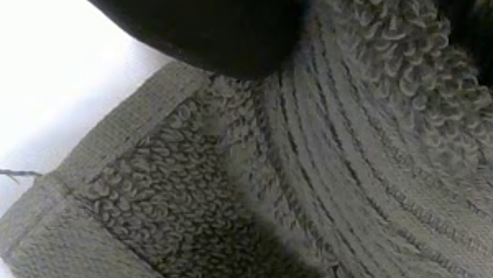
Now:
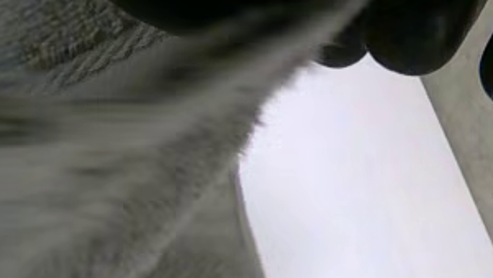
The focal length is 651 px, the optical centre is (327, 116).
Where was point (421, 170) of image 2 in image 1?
out of view
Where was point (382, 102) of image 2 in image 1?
out of view
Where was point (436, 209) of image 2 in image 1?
out of view
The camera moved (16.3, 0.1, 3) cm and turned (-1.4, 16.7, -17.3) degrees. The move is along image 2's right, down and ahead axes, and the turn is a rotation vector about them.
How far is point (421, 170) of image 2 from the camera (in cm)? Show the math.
In image 1: out of view, so can't triangulate
Depth by eye ≈ 59.9 cm
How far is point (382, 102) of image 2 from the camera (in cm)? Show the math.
In image 1: out of view, so can't triangulate
Depth by eye ≈ 60.1 cm
